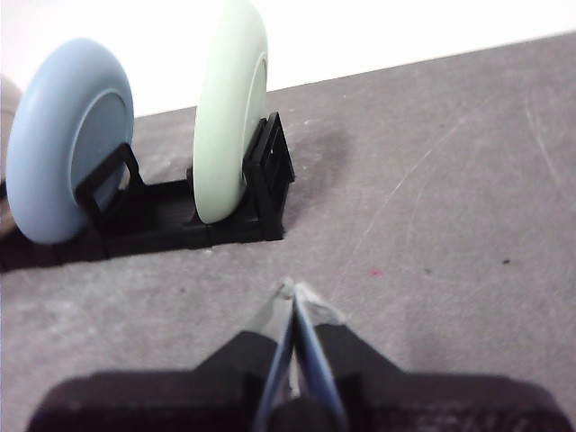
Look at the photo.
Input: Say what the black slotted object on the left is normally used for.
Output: It is used to hold dishes upright, for drying or storage.
Input: Quick one: depth of the surface at <52, 95>? A rough figure will do.
Output: 12 inches
Input: Which sits in front relative to the camera, the surface at <499, 166> or the light blue plate near <67, 136>?
Output: the light blue plate near <67, 136>
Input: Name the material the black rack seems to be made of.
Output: Plastic, by the look of it
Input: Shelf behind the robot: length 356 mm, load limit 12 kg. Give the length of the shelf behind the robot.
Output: 356 mm
Input: Kindly provide the distance between the light blue plate near <67, 136> and the surface at <44, 296>. A rough figure will do.
Output: 6 inches
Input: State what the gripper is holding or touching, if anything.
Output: Nothing; it's empty.
